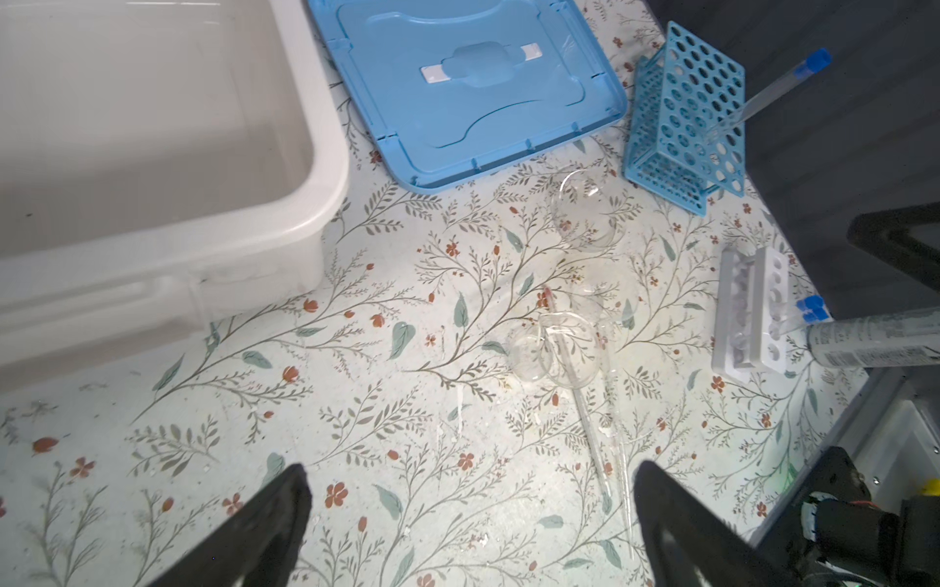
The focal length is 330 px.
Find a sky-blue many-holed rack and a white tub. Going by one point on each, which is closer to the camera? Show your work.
Sky-blue many-holed rack: at (690, 82), depth ≈ 40.9 cm
White tub: at (174, 157), depth ≈ 27.3 cm
Compare the depths: 27.3 < 40.9
Closer to the camera: white tub
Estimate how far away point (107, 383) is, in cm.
22.9
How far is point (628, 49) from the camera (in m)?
0.481
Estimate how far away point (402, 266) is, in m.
0.309
